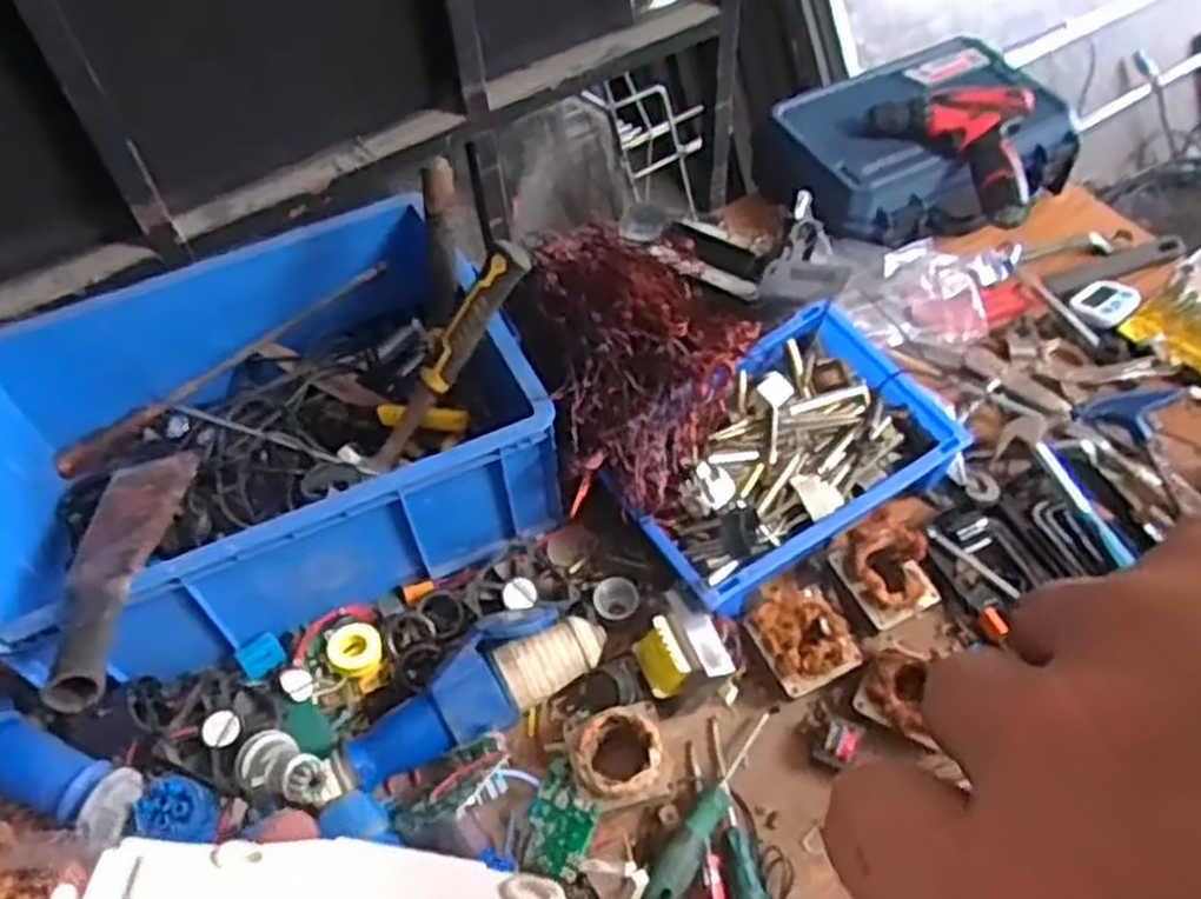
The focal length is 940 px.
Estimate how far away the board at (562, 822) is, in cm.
75.9
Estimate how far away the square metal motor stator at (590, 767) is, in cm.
79.4
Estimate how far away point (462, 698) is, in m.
0.78
